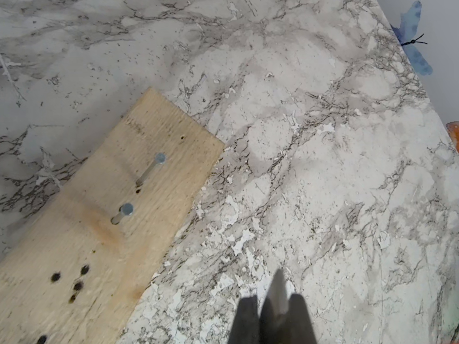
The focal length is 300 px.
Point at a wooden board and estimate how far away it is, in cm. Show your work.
Position in the image: (22, 306)
Endpoints: (27, 231), (130, 315)
Span in the image = √((130 − 27)² + (315 − 231)²) = 133 px
Actual span ≈ 8.0 cm
Distance = focal length × actual span / span in the image = 300 × 8.0 / 133 = 18.0 cm
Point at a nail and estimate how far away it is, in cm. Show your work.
Position in the image: (161, 156)
Endpoints: (135, 183), (164, 154)
Span in the image = √((164 − 135)² + (183 − 154)²) = 41 px
Actual span ≈ 3.0 cm
Distance = focal length × actual span / span in the image = 300 × 3.0 / 41 = 22.0 cm
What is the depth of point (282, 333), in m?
0.08
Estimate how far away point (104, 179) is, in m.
0.21
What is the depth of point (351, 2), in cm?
53.8
